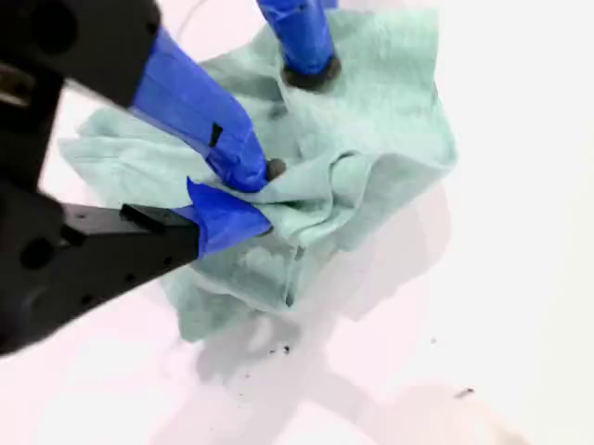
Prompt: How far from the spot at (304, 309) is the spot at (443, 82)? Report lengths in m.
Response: 0.133

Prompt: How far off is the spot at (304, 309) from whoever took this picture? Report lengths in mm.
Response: 193

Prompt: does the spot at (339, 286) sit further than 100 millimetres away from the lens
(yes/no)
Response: Yes

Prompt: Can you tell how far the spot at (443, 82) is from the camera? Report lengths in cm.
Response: 18.3

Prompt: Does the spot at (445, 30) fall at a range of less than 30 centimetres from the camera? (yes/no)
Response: Yes

